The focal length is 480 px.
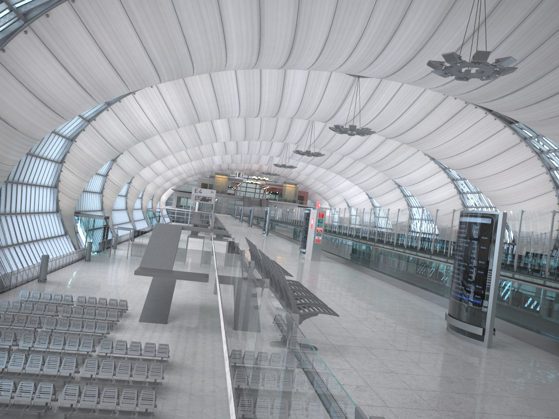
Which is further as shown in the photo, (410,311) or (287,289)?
(410,311)

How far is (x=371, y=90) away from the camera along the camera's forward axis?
4371 cm

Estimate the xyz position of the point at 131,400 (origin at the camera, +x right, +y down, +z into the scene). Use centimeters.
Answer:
(-427, 550, 1396)

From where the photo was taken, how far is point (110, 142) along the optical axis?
146 feet

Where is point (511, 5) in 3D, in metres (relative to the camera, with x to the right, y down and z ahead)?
(12.08, -10.64, 25.19)

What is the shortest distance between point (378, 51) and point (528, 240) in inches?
864

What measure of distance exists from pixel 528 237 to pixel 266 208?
2340 cm

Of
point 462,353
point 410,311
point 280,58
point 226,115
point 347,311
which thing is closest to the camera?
point 462,353

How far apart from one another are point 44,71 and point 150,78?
6.31 m

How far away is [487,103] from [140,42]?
24.5 metres

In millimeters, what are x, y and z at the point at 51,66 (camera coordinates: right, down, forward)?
(-11727, -7328, 24850)

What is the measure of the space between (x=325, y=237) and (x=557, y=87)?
1980 cm

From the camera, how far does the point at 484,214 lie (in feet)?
22.6

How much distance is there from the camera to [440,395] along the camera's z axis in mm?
4433

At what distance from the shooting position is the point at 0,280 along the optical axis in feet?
92.0

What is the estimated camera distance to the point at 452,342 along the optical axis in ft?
22.0

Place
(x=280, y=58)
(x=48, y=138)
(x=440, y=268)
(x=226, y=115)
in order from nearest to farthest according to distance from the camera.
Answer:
(x=440, y=268) < (x=280, y=58) < (x=48, y=138) < (x=226, y=115)

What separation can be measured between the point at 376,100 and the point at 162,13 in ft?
83.4

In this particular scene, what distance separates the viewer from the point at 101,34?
24.4 meters

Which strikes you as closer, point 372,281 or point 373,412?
point 373,412

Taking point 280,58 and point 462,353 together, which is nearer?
point 462,353

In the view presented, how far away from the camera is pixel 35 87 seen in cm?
2535

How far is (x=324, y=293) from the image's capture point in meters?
9.76
